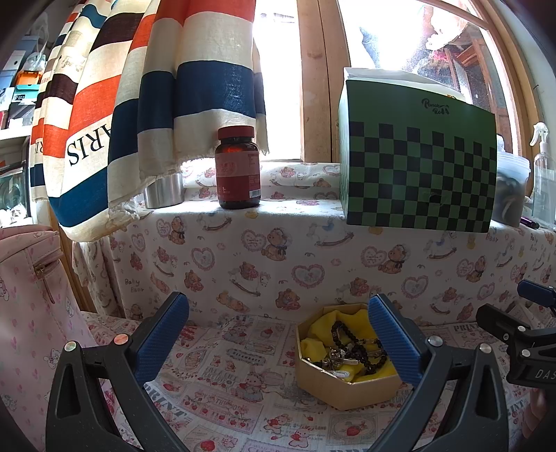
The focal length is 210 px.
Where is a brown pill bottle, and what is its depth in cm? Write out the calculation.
Pixel: (236, 156)
Endpoints: (215, 168), (259, 166)
Span in the image = √((259 - 215)² + (168 - 166)²) = 44 px
Actual span ≈ 5.3 cm
Distance from the camera = focal length · actual span / span in the image = 210 · 5.3 / 44 = 25.3 cm
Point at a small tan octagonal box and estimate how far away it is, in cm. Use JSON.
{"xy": [342, 394], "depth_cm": 12.6}
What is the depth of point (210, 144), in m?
0.233
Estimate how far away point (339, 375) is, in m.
0.130
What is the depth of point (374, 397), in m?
0.125
